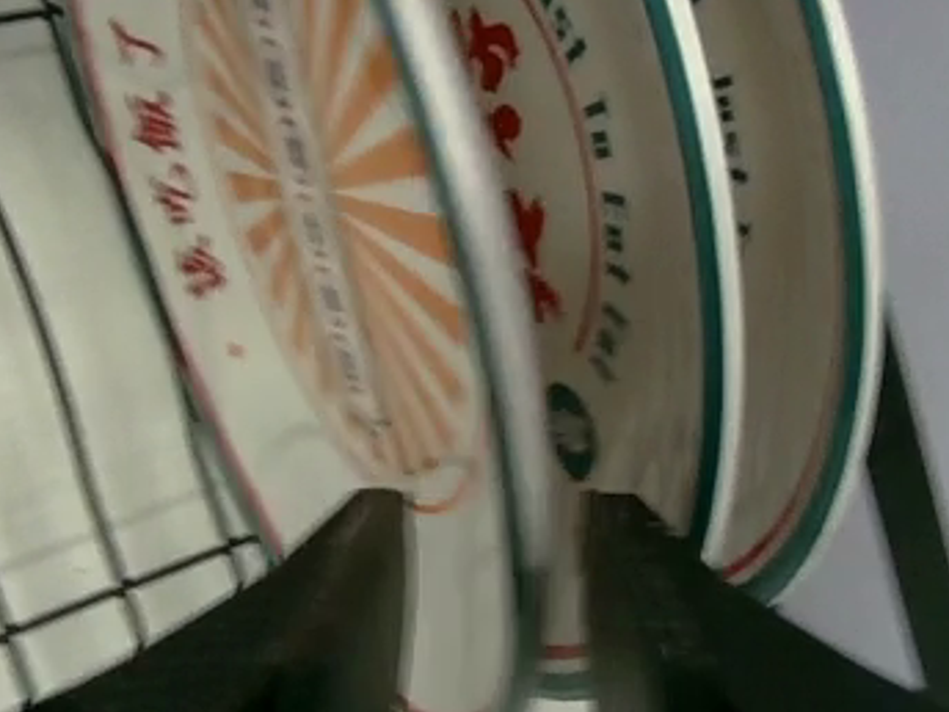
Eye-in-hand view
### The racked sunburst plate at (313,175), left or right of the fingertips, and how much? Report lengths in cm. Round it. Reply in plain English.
The TCP must translate sideways to align with the racked sunburst plate at (313,175), by 3 cm to the left.

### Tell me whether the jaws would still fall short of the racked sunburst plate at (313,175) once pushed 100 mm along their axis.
no

